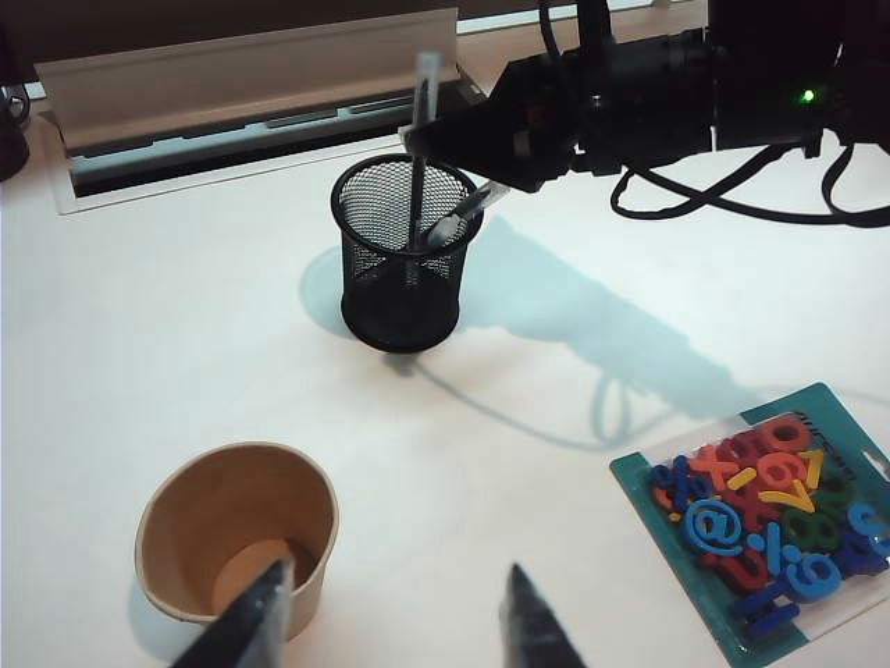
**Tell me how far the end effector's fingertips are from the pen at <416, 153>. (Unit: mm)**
287 mm

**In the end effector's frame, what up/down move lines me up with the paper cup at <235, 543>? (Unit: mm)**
Down: 168 mm

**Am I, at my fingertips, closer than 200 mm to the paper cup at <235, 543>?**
Nope

